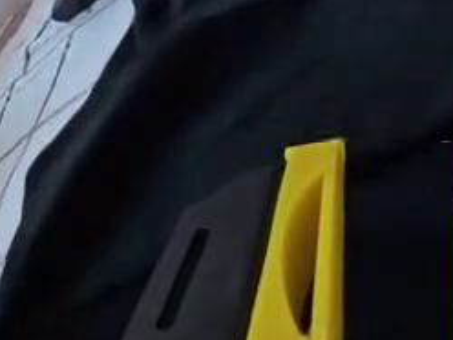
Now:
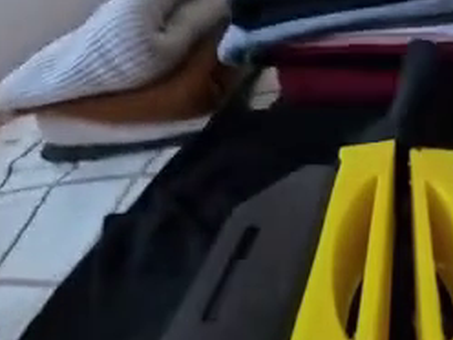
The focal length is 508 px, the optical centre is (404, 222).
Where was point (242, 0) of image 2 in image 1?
out of view
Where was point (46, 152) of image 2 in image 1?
[57, 12]
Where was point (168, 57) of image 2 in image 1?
out of view
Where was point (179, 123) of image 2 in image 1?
out of view
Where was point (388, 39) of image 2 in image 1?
out of view
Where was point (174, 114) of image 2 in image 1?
out of view
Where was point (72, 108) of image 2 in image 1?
out of view
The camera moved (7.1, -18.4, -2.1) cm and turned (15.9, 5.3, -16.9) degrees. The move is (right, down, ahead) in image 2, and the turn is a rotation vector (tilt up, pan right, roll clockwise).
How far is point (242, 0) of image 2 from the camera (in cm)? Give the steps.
Match in image 1: out of view, so can't triangulate
Estimated depth: about 51.1 cm
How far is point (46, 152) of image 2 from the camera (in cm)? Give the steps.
Match in image 1: (57, 12)
Lens distortion: too large to triangulate
Estimated depth: about 70.9 cm
